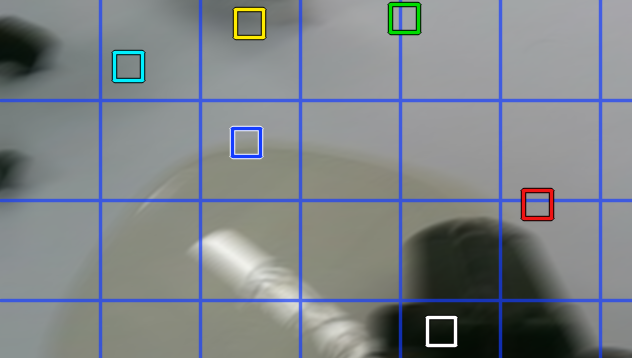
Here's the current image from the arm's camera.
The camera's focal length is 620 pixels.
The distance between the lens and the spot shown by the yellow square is 39 centimetres.
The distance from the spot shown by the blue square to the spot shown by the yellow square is 10 centimetres.
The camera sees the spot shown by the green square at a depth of 37 centimetres.
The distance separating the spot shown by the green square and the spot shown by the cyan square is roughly 16 centimetres.
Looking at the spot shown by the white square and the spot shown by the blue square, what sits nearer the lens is the spot shown by the white square.
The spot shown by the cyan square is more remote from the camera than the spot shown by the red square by 12 centimetres.
